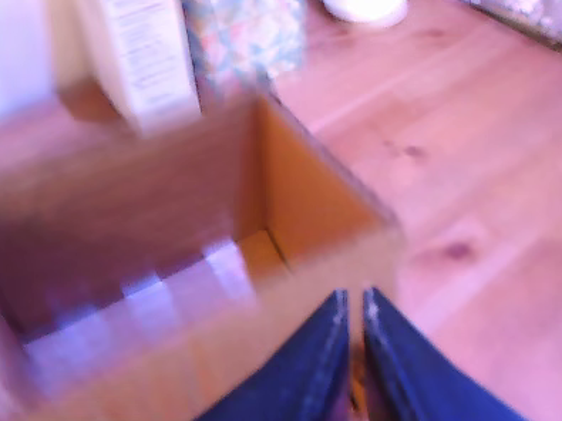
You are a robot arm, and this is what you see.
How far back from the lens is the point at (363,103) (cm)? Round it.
About 51 cm.
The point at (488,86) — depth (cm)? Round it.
53 cm, roughly.
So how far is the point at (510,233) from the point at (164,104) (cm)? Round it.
About 26 cm, straight-line.
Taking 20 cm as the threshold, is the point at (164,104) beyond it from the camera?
yep
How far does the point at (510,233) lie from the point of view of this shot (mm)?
It's roughly 421 mm from the lens.
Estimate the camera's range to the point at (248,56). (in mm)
Approximately 486 mm.
